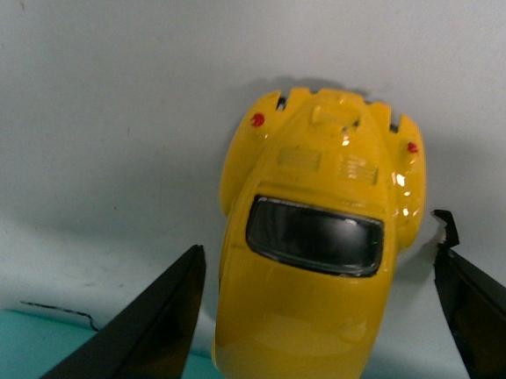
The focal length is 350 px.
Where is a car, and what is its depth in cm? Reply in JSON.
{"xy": [320, 160], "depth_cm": 7.2}
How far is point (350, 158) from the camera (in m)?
0.072
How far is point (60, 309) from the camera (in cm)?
15.1
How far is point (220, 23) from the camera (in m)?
0.085
